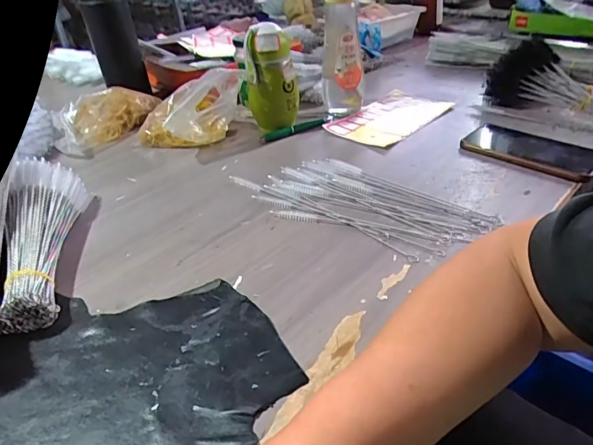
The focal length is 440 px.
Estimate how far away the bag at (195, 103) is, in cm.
66.6
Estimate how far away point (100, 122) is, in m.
0.712
